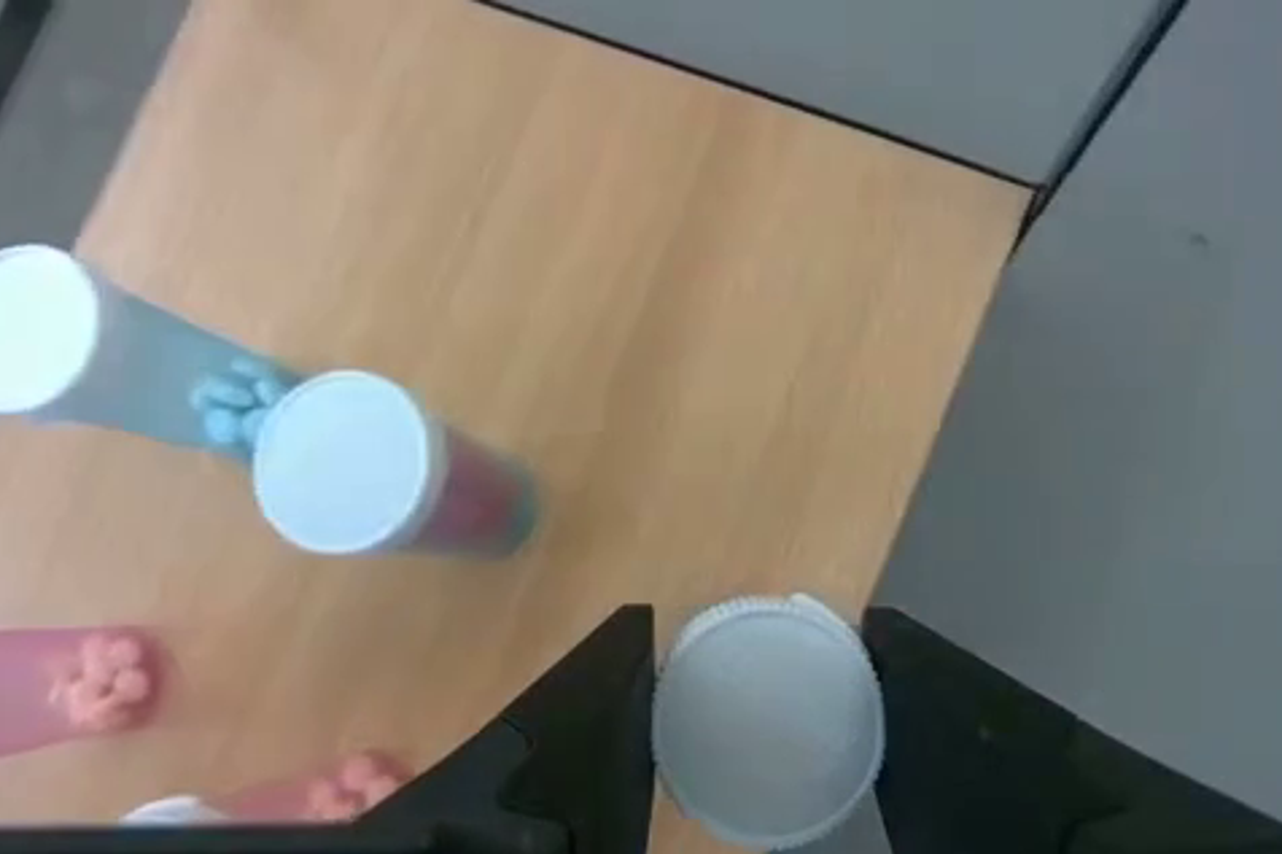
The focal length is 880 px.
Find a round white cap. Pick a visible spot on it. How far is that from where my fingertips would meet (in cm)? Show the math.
Where the fingertips would meet: pixel (761, 645), depth ≈ 11.0 cm
Round white cap: pixel (17, 332), depth ≈ 12.9 cm
Forward = object depth - fingertip depth = 12.9 - 11.0 = 1.9 cm
Right of the fingertips ≈ -10.9 cm
Down from the fingertips ≈ -4.3 cm
Total distance = sqrt(forward^2 + right^2 + down^2) = sqrt(1.9^2 + (-10.9)^2 + (-4.3)^2) = 11.9 cm
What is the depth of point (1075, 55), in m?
0.23
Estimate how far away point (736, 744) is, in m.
0.09
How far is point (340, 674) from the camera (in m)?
0.18
